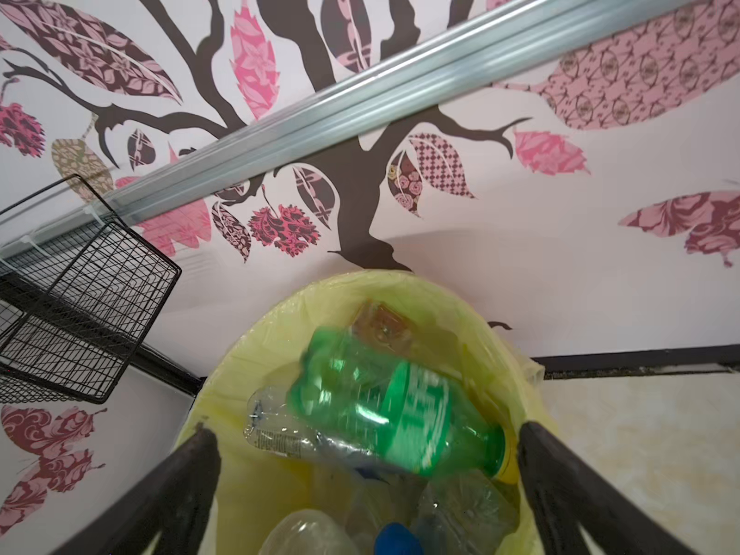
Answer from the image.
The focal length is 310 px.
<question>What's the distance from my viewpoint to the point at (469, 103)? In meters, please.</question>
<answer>roughly 0.246 meters</answer>
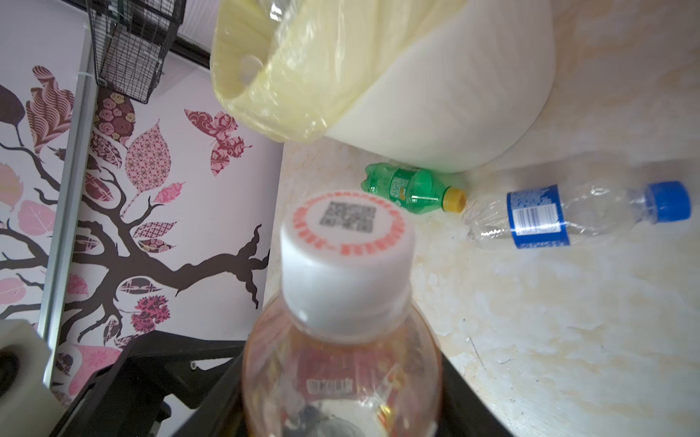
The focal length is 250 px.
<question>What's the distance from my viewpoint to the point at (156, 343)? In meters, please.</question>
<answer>roughly 0.171 meters</answer>
